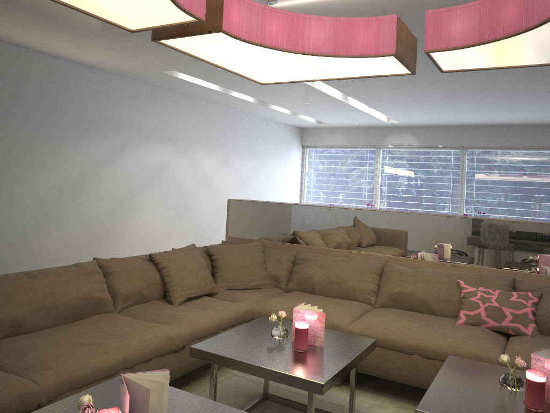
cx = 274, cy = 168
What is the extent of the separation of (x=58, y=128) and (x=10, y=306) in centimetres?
383

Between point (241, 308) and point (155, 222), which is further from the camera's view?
point (155, 222)

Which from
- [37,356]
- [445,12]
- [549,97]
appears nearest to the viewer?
[37,356]

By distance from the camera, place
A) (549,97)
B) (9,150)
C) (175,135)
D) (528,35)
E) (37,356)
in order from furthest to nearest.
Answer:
(175,135), (549,97), (9,150), (528,35), (37,356)

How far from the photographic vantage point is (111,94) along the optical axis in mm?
6236

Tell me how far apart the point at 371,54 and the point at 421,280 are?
1.46 metres

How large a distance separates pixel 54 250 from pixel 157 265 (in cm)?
320

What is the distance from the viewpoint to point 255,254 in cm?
354

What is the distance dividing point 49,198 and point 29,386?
164 inches

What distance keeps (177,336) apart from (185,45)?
61.3 inches

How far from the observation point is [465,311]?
2772mm

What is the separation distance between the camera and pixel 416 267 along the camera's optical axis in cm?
337

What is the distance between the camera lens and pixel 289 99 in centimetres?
743

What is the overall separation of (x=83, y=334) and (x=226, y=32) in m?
1.61

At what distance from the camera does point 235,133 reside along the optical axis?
28.7ft

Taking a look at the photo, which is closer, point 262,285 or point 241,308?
point 241,308

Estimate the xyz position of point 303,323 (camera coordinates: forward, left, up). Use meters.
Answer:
(2.21, -0.13, -0.72)

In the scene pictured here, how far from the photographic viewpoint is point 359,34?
266 centimetres

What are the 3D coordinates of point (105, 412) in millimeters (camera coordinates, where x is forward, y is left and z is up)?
(1272, 456, -651)

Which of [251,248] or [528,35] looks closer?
[528,35]

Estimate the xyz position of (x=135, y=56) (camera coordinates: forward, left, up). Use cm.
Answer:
(529, 155, 126)

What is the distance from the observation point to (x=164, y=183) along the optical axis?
7.16 m

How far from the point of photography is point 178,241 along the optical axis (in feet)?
24.5
